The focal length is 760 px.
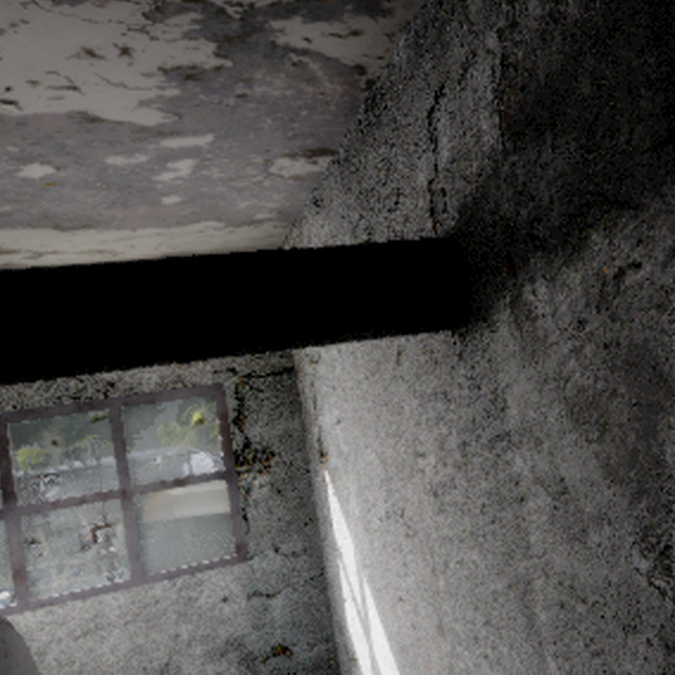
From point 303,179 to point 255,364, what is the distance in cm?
373

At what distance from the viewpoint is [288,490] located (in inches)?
437

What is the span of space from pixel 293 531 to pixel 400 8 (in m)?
7.91

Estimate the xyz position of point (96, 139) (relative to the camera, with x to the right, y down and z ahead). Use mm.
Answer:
(-1837, -1578, 6579)

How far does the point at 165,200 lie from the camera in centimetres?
846

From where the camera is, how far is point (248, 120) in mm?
6447

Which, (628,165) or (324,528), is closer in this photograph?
(628,165)

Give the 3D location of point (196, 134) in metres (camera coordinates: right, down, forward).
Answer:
(-1.10, -1.68, 6.66)

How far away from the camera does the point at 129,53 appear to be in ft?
17.0

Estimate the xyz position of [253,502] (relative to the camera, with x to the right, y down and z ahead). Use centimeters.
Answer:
(-108, 230, 1098)

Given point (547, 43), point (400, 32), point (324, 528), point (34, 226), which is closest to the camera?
point (547, 43)

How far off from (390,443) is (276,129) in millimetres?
2865

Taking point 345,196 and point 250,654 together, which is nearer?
point 345,196

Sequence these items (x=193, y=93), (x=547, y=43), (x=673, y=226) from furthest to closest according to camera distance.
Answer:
(x=193, y=93)
(x=547, y=43)
(x=673, y=226)

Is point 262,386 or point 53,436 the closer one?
point 262,386

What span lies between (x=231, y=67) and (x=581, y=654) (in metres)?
4.35

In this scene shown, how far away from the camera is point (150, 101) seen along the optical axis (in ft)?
19.5

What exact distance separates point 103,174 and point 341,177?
2112mm

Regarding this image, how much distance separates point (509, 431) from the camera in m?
4.22

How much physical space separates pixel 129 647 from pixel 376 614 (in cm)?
396

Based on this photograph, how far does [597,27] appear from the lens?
2.93 meters

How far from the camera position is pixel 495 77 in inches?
153

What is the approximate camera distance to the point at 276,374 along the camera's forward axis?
443 inches
